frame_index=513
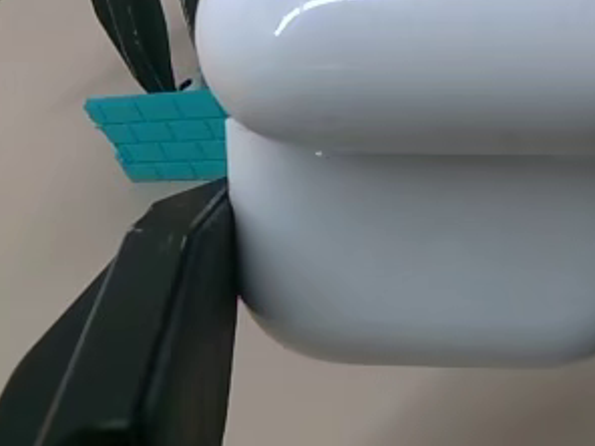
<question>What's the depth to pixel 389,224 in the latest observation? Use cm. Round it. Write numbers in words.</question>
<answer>Nine centimetres.</answer>
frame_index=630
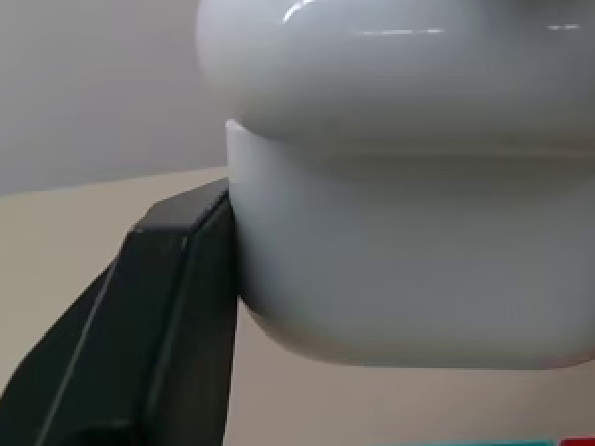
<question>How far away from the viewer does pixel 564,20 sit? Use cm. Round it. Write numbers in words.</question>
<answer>Seven centimetres.</answer>
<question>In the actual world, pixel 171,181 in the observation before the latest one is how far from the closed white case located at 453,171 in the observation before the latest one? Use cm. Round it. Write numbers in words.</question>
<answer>Eighteen centimetres.</answer>
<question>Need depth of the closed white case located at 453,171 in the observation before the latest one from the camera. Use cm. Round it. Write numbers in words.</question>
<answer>Eight centimetres.</answer>
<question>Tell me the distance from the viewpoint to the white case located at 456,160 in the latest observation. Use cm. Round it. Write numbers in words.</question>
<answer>Eight centimetres.</answer>
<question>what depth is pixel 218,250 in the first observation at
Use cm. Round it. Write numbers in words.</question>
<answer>Nine centimetres.</answer>
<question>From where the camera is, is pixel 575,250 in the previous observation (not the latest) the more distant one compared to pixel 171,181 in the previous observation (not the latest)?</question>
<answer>Nope.</answer>
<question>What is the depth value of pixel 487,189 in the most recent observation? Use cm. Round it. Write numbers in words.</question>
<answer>Eight centimetres.</answer>
